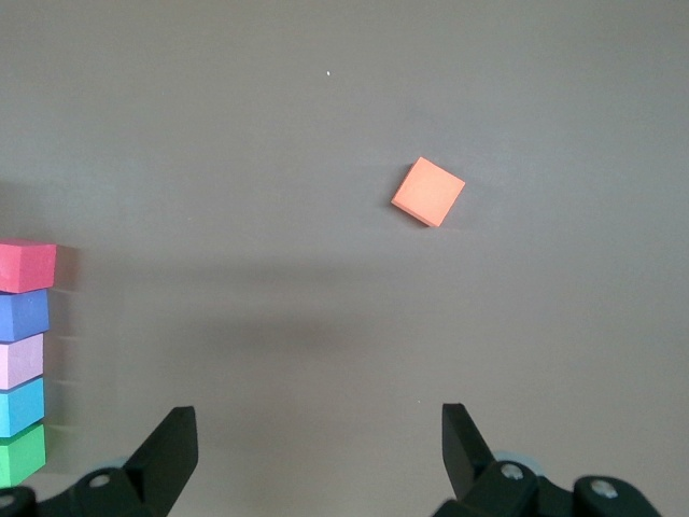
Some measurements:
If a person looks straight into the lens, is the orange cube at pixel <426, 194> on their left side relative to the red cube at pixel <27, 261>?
Yes
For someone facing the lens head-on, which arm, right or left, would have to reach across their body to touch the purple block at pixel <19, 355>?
Left
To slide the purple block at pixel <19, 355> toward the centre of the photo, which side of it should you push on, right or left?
Left
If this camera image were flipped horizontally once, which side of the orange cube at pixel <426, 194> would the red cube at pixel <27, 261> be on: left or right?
Right
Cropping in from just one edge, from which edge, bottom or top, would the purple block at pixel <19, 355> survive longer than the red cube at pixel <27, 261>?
Top
